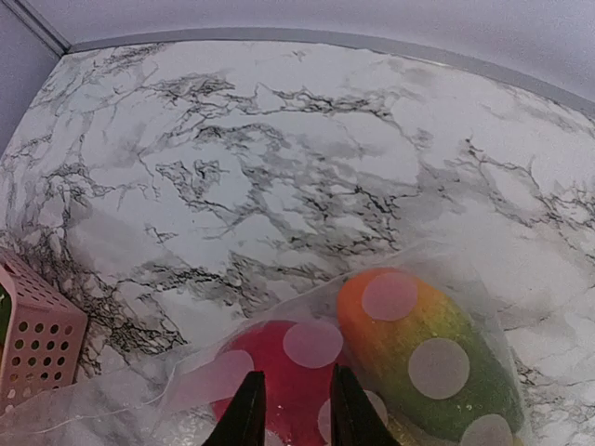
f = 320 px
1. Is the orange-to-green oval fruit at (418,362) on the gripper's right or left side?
right
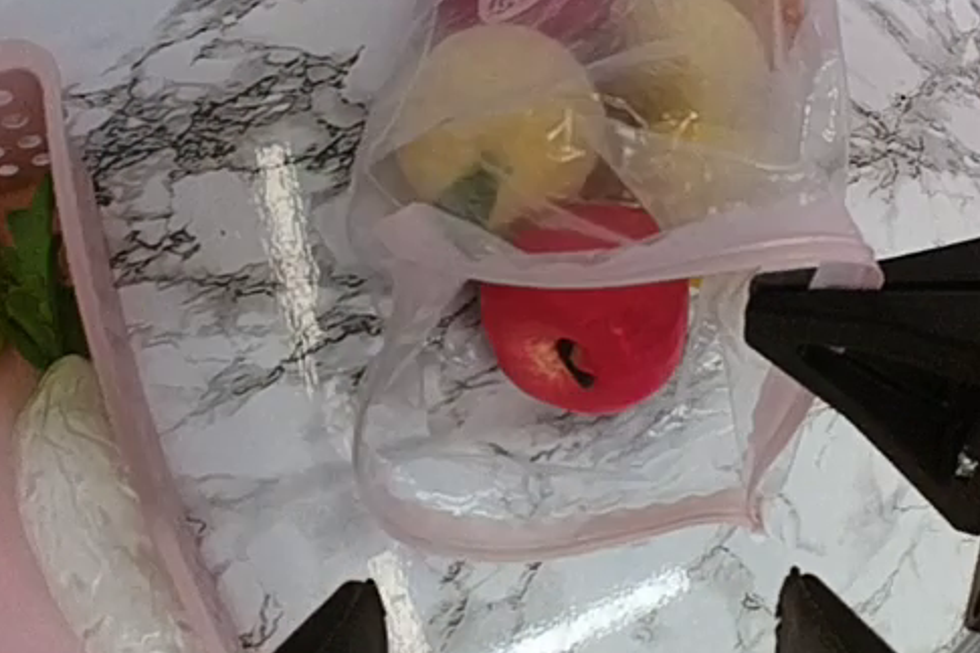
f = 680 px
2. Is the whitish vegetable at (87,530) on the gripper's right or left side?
left
